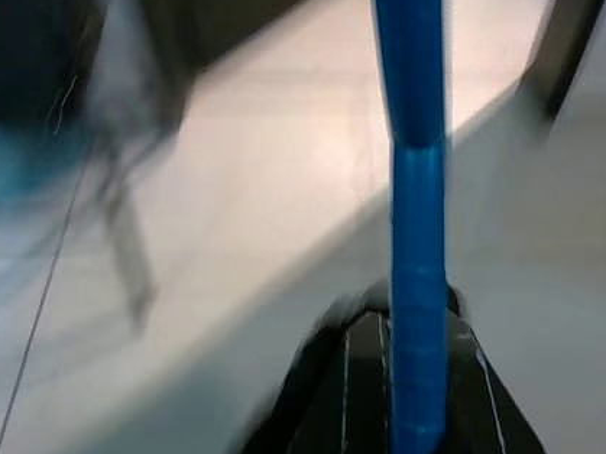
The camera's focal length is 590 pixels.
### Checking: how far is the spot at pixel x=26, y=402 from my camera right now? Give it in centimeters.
93.8 cm

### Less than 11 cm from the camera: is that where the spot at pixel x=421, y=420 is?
yes

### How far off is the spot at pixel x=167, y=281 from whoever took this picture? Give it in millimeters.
1047 mm

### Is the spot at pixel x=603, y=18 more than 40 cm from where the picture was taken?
yes

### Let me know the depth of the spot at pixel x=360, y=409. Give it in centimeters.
7.2 cm

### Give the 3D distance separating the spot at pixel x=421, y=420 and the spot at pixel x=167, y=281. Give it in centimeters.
101.7 cm

